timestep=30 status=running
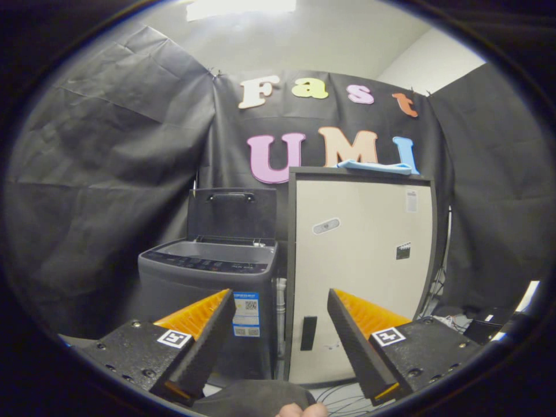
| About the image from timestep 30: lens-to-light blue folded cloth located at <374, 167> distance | 34.5 cm |
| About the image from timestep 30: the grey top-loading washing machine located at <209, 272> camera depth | 36.8 cm |
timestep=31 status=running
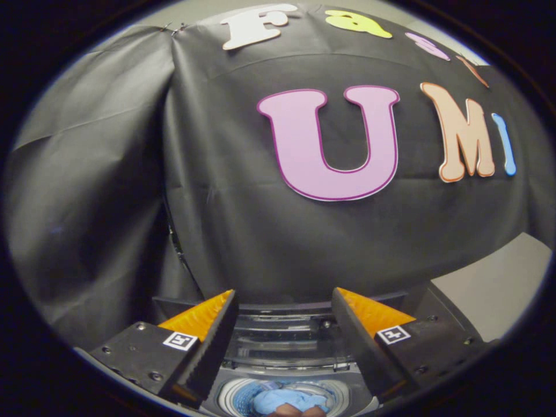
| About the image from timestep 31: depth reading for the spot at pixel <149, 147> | 30.9 cm |
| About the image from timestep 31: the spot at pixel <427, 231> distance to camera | 37.9 cm |
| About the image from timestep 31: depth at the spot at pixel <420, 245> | 39.2 cm |
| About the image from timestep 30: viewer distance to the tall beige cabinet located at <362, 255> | 36.3 cm |
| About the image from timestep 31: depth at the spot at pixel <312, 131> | 36.7 cm |
